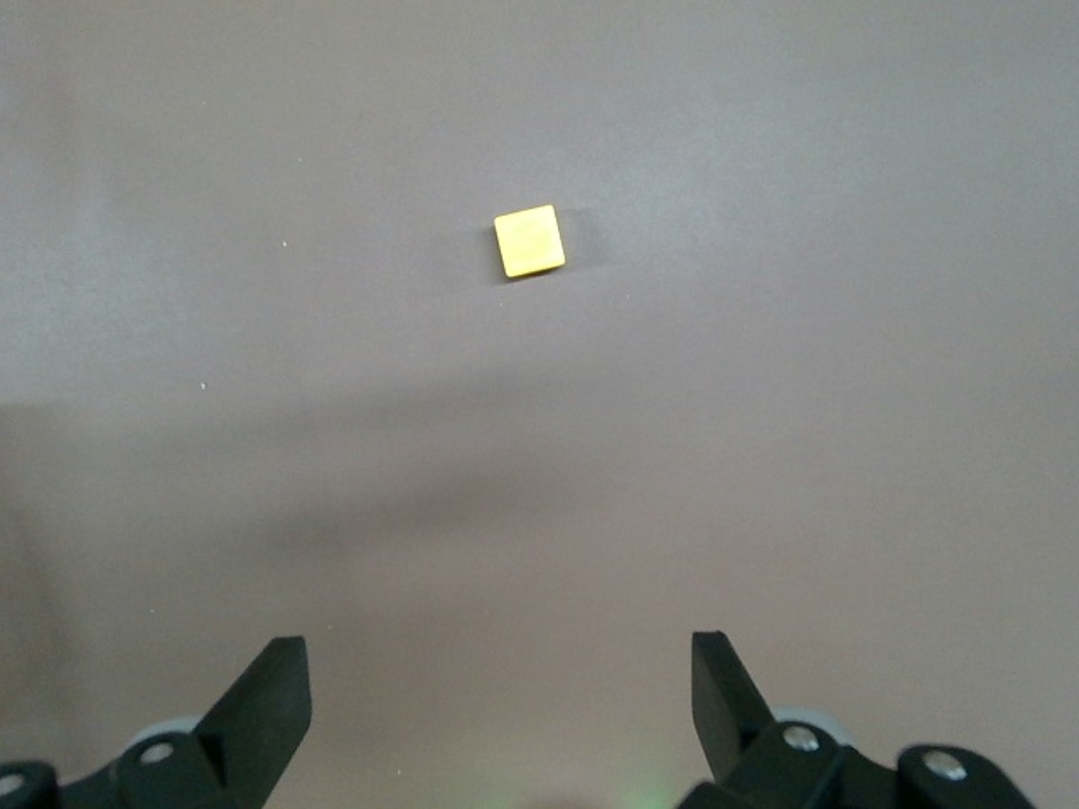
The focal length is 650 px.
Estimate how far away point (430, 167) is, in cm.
56.9
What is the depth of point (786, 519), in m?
0.625
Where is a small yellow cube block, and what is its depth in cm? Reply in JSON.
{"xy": [530, 243], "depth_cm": 53.7}
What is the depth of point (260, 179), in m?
0.571
